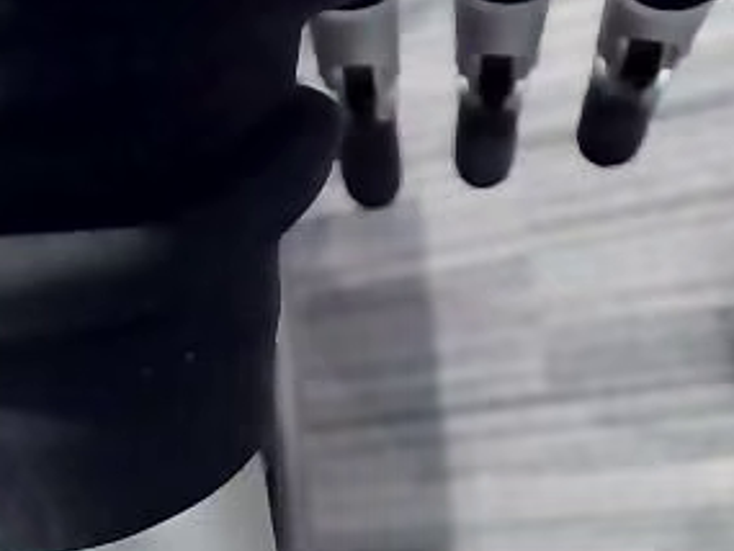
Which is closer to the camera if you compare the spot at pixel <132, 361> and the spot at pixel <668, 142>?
Should be the spot at pixel <132, 361>.
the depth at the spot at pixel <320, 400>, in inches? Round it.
26 inches.
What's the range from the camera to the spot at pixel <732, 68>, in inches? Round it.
It's roughly 21 inches from the lens.
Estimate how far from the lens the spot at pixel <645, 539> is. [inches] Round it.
Roughly 21 inches from the viewpoint.
